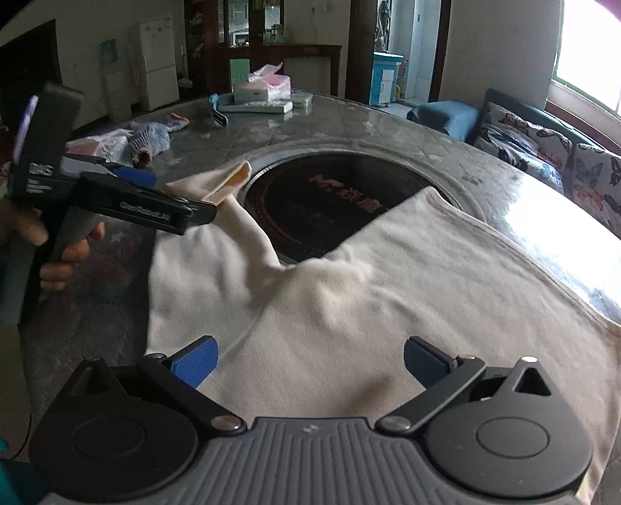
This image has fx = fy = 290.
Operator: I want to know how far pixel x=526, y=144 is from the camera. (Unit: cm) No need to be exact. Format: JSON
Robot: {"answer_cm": 119}
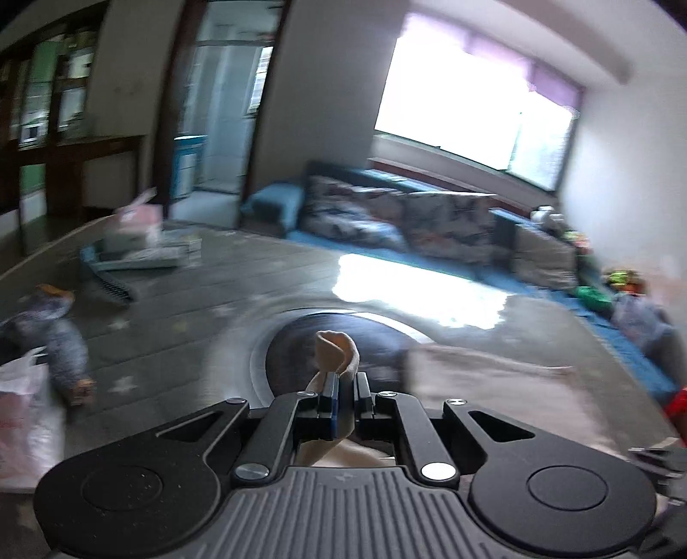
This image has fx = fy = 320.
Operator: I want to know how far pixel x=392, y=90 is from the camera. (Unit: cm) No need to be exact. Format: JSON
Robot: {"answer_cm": 235}
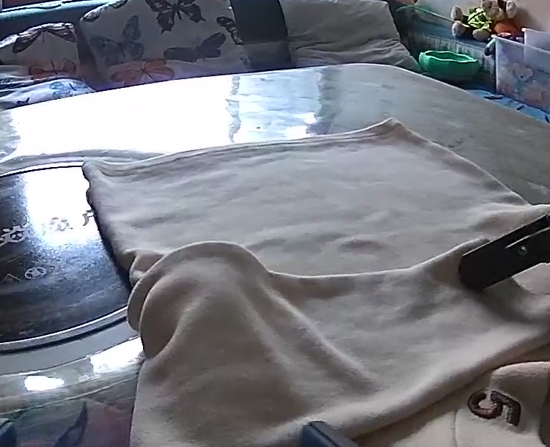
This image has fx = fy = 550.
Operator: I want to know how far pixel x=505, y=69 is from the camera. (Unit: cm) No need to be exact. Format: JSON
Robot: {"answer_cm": 206}
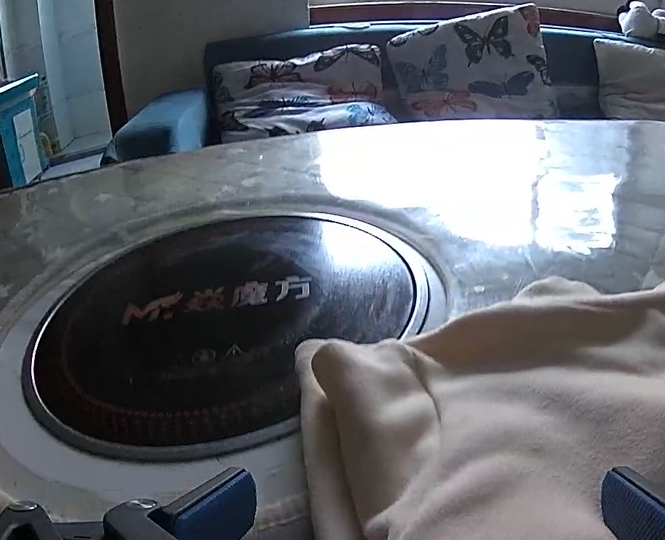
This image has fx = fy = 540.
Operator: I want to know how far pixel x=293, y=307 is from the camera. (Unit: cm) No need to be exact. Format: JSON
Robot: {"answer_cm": 29}
